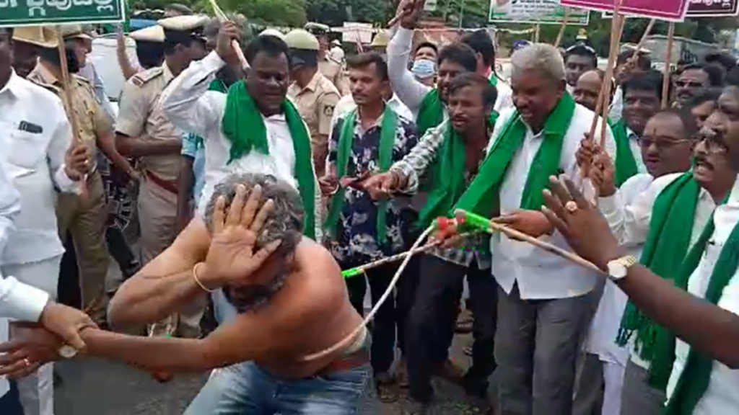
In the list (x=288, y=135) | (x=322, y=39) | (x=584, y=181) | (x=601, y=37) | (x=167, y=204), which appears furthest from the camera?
(x=601, y=37)

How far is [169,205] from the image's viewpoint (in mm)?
5734

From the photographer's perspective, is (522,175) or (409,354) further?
(409,354)

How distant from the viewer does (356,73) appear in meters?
5.28

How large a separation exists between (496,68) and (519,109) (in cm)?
524

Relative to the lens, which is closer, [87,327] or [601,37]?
[87,327]

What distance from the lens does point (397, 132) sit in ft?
16.9

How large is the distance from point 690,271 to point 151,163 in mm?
3731

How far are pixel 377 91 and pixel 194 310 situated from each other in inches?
63.2

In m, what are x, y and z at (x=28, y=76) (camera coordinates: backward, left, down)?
(-5.36, 1.89, -0.73)

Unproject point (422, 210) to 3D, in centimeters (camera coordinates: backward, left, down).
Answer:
(-488, -27, 2)

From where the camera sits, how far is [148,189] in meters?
5.79

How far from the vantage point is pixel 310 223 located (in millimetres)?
4773

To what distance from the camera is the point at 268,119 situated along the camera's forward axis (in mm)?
4617

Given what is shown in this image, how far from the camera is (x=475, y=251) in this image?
4.72m

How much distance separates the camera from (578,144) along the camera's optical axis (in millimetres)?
3980

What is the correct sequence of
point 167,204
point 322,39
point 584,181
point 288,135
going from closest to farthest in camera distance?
point 584,181
point 288,135
point 167,204
point 322,39

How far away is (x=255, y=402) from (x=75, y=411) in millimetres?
2195

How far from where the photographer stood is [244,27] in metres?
6.81

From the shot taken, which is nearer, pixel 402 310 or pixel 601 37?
pixel 402 310

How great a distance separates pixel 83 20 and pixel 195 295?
1.91 meters

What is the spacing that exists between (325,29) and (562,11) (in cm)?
777

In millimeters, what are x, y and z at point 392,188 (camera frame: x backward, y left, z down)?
(-4613, -112, -91)
